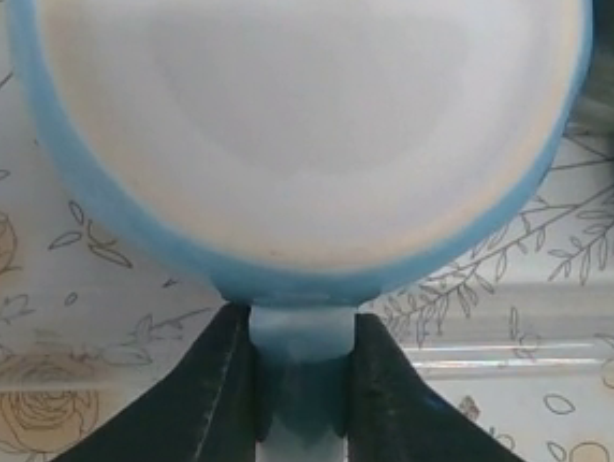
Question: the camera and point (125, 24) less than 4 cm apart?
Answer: no

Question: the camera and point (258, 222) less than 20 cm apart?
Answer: yes

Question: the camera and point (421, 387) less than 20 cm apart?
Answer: yes

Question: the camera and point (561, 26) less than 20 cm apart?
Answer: yes

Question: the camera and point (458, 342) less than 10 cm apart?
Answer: no

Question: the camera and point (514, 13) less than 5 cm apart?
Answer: no

